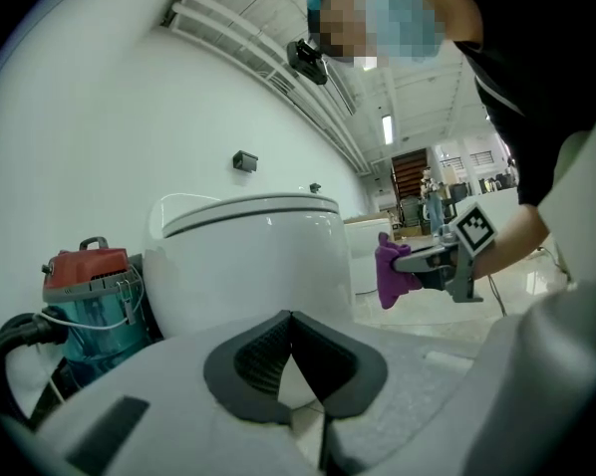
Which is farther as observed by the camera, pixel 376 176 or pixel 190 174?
pixel 376 176

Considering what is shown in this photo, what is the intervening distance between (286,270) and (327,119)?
10.422 feet

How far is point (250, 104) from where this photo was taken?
1.240 m

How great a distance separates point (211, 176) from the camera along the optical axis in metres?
0.876

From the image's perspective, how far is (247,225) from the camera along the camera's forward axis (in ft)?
0.531

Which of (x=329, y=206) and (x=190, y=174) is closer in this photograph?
(x=329, y=206)

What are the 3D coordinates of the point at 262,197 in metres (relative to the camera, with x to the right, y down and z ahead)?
(-0.040, -0.047, 0.167)

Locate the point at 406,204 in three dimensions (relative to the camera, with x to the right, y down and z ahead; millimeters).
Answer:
(3407, -1050, 4141)

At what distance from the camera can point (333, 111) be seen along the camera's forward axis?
7.016 ft

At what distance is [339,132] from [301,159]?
1655 millimetres

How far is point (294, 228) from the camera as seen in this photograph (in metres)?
0.180

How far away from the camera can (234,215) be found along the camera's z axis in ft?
0.526

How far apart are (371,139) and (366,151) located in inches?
25.77

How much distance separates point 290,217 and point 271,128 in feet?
5.906

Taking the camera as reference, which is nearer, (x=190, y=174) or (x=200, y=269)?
(x=200, y=269)

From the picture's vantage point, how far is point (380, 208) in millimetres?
5426

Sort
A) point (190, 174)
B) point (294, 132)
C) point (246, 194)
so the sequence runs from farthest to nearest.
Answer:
point (294, 132) > point (246, 194) > point (190, 174)

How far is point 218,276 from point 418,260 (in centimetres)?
30.6

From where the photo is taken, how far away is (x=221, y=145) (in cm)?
94.8

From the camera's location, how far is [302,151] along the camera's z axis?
1.962 meters

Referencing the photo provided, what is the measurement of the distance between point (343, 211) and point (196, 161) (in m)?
2.665

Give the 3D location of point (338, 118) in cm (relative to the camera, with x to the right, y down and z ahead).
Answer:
(77.0, -223.2, 232.6)

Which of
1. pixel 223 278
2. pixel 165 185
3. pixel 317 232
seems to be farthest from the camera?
pixel 165 185
